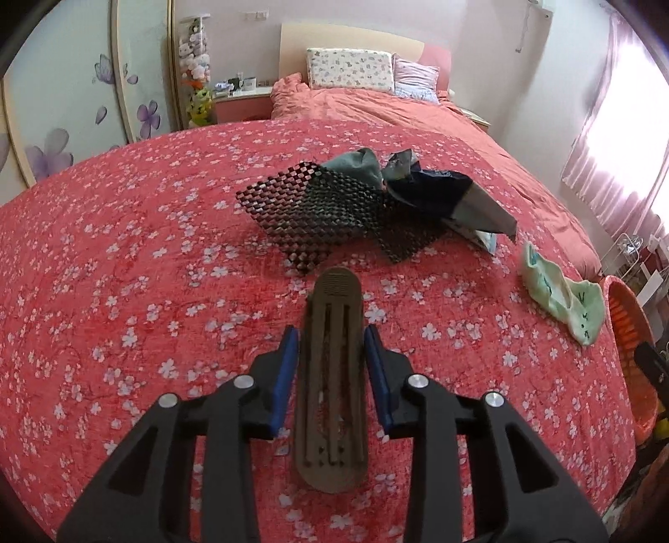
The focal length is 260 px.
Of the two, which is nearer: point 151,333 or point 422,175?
point 151,333

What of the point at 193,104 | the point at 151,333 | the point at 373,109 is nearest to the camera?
the point at 151,333

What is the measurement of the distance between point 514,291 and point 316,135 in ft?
0.926

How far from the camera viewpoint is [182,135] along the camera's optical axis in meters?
0.288

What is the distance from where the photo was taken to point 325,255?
0.155m

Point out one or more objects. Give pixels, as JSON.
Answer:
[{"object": "mesh", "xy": [322, 217]}]

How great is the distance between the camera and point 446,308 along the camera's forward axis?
153 mm

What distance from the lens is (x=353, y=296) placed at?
127 mm

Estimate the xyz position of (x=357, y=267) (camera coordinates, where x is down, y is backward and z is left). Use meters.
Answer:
(-0.005, -0.166, -0.016)

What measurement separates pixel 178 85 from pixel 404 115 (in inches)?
67.13

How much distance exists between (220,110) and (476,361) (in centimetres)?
197.1

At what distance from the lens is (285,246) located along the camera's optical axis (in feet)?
0.498

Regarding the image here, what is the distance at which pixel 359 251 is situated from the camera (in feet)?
0.573

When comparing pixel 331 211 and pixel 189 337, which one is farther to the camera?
pixel 331 211

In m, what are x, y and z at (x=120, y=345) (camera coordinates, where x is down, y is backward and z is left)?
(0.043, -0.110, 0.126)

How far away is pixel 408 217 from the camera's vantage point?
18.6cm

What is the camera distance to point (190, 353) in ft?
0.384

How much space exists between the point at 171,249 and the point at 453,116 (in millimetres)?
1963
